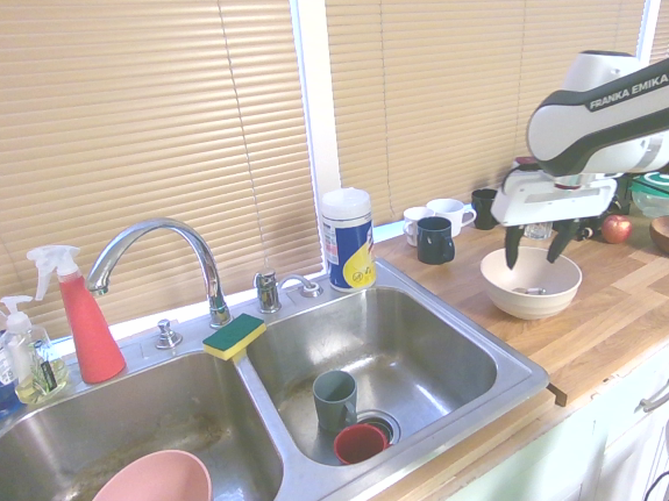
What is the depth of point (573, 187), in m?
0.69
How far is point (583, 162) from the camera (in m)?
0.53
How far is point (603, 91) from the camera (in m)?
0.48
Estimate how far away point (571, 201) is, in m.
0.72
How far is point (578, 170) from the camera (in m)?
0.54
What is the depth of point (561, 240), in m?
0.78
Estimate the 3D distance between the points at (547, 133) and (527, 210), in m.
0.19
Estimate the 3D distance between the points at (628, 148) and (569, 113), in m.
0.09
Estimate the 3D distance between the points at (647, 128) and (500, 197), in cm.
27.4
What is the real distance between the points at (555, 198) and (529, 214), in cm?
4.6
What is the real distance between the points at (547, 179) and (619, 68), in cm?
17.5
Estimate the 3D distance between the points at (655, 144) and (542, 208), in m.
0.20
